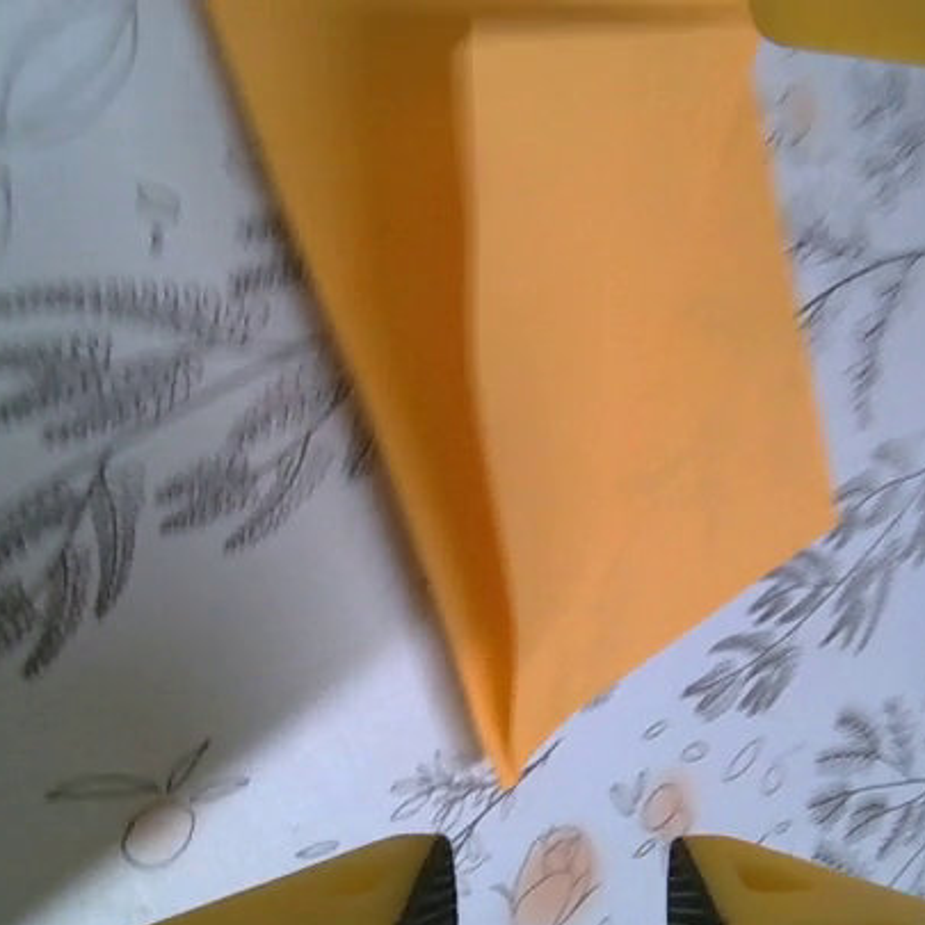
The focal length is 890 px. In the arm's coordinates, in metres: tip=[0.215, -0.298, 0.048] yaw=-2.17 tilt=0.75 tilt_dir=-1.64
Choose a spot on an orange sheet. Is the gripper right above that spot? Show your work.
Orange sheet: pixel (524, 188)
Going straight down, the gripper lands at: (383, 775)
Gap right in the picture ≈ 0.023 m
Gap up in the picture ≈ 0.083 m
Picture right, in the arm's axes = (cos(yaw), sin(yaw)) = (cos(-2.17), sin(-2.17)) = (-0.564, -0.826)
Picture up, in the arm's axes = (-sin(yaw), cos(yaw)) = (0.826, -0.564)
Move = gap right × picture right + gap up × picture up = 0.023 × (-0.564, -0.826) + 0.083 × (0.826, -0.564) = (0.056, -0.066) m
New position = tip + move = (0.215, -0.298) + (0.056, -0.066) = (0.271, -0.364) m
Length of the move = √(0.056² + (-0.066)²) = 0.087 m
Lined up (within 0.02 m)? 0.087 ≥ 0.02, so no
